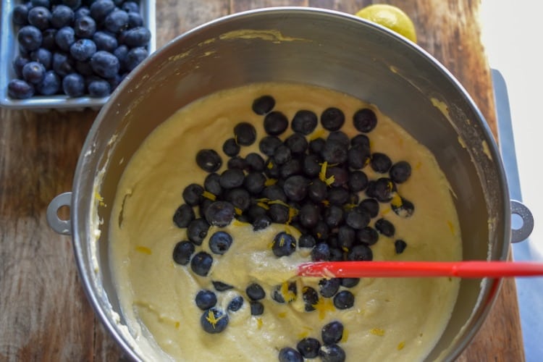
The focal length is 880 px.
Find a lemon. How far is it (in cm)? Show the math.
Location: (389, 19)
Opposite edges: (364, 7), (415, 32)
Size in the image = sqrt((415 - 364)**2 + (32 - 7)**2) = 57 px
Physical size ~ 5.5 cm
Depth = focal length * physical size / size in the image = 880 * 5.5 / 57 = 84.9 cm
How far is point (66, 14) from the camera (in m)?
0.84
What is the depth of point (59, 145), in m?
0.85
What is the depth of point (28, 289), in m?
0.83
